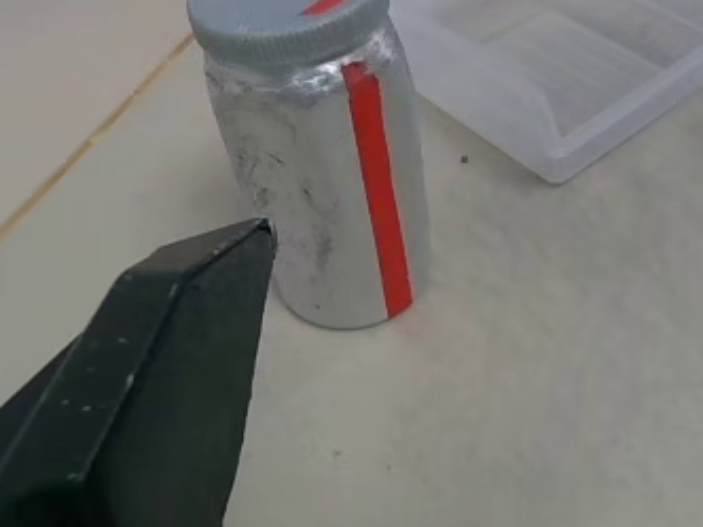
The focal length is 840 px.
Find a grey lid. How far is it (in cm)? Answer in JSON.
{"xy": [248, 5], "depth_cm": 19.8}
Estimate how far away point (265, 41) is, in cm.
19.2
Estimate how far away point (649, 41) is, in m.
0.35
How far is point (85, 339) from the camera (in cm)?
6.9
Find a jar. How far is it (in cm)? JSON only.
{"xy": [305, 60], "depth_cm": 19.9}
